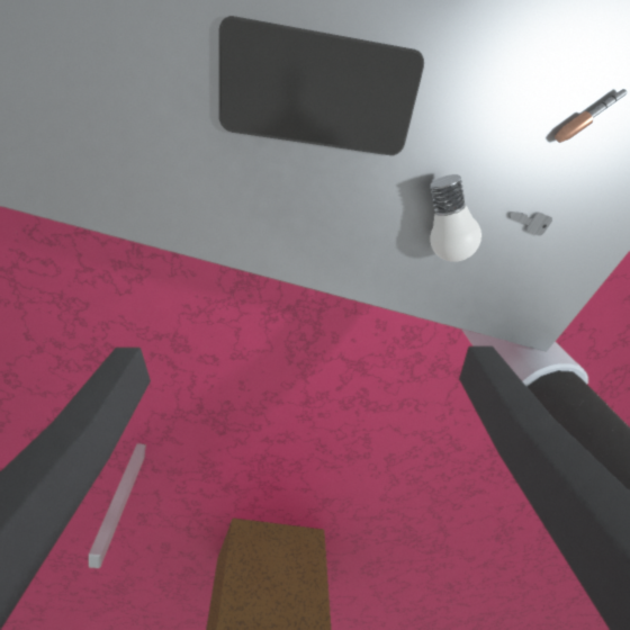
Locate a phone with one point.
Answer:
(315, 87)

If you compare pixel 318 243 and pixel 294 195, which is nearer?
pixel 294 195

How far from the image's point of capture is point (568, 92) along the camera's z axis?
296 millimetres

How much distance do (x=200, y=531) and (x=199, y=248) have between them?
1831mm

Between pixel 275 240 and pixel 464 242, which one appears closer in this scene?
pixel 464 242

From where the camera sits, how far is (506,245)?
36.5 centimetres

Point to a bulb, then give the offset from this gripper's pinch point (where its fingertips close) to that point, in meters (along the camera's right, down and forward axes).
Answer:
(452, 221), offset (0.120, -0.095, 0.200)

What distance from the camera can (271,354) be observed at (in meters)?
1.20

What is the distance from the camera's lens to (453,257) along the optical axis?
12.81 inches

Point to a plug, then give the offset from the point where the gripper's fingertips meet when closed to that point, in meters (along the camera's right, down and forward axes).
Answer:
(586, 118), offset (0.224, -0.175, 0.184)

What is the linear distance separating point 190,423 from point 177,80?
4.173 feet

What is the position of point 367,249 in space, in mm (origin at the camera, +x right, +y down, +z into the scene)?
(52, -65, 359)

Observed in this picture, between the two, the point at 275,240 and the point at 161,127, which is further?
the point at 275,240

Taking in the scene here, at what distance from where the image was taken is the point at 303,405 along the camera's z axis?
1.33m

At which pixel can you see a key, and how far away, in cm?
(532, 222), 34.9 cm

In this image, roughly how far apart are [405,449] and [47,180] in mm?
1485

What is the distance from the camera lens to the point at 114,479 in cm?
150.5

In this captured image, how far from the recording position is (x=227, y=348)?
1.18 metres

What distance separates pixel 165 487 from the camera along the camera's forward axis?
155.0 cm

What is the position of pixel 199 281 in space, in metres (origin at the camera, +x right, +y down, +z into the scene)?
(-0.331, -0.095, 1.046)

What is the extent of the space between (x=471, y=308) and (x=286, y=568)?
1652 millimetres
